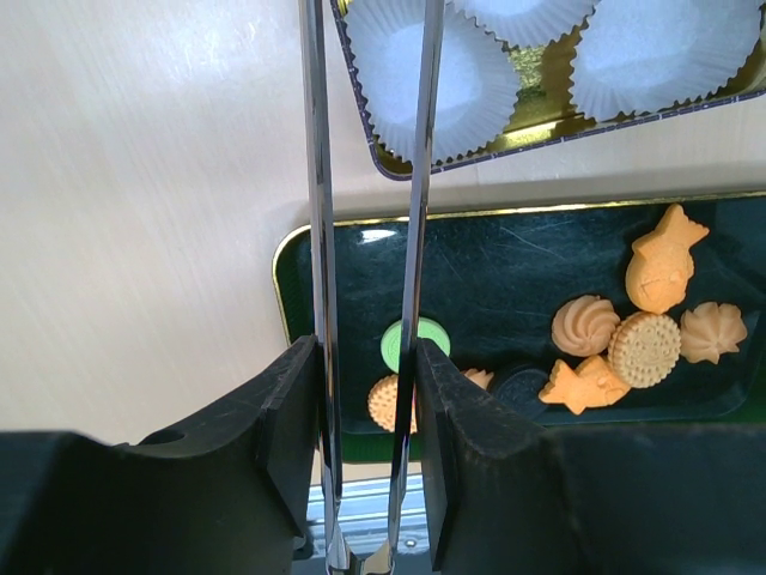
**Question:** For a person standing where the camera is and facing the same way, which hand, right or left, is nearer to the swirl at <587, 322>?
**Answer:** right

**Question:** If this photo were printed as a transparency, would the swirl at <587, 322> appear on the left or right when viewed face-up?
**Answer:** right

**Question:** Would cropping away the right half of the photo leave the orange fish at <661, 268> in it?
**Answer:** no

